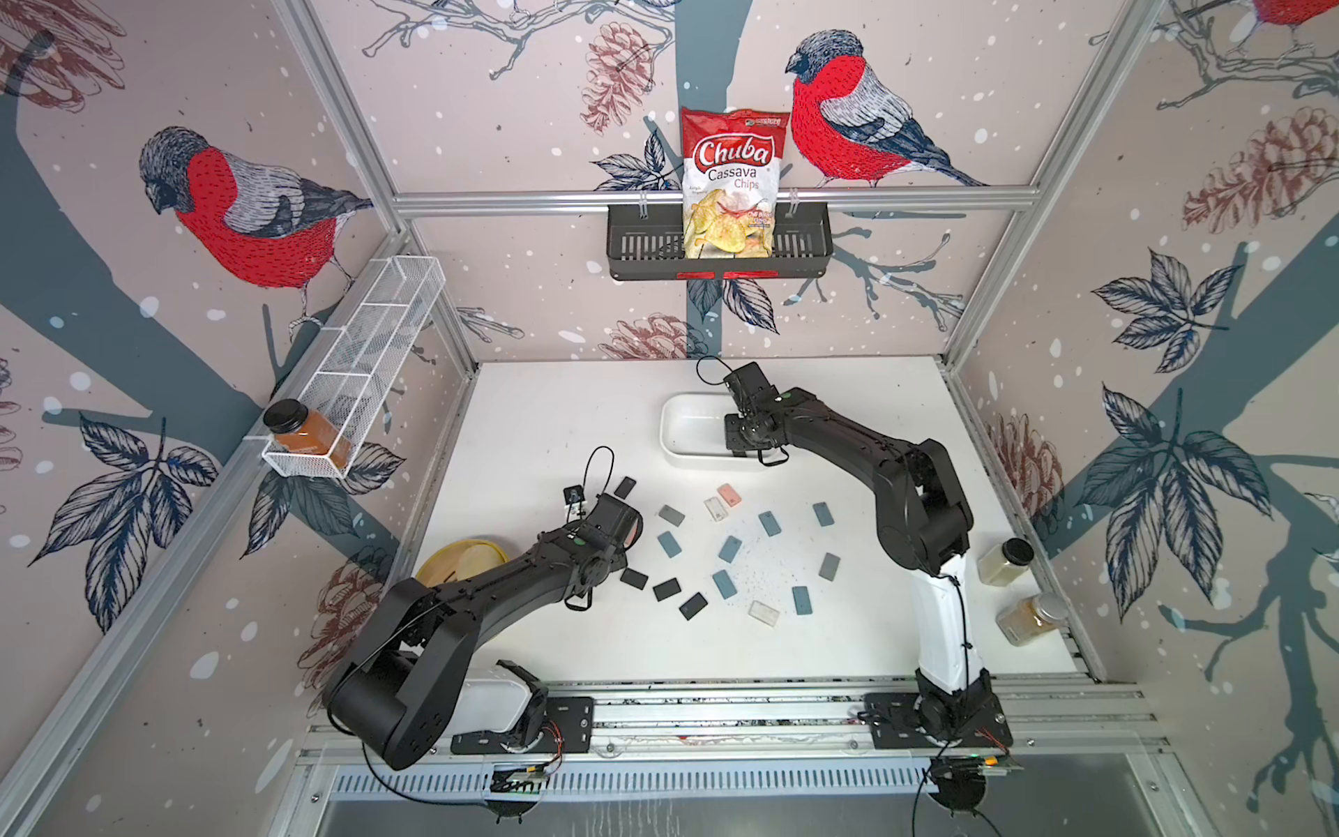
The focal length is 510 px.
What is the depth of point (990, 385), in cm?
113.0
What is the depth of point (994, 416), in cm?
112.5
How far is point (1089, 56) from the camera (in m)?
0.790
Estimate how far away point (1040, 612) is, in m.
0.745
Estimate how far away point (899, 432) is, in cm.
110.6
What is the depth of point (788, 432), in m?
0.715
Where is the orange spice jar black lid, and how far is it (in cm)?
(297, 429), 60.7 cm
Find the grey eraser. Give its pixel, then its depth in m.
(671, 515), 0.969 m
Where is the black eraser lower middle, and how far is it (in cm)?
(662, 591), 87.3 cm
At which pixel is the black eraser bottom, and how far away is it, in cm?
(690, 607), 85.6 cm
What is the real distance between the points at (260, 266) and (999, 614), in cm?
123.7
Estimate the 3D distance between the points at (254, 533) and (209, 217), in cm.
40.1
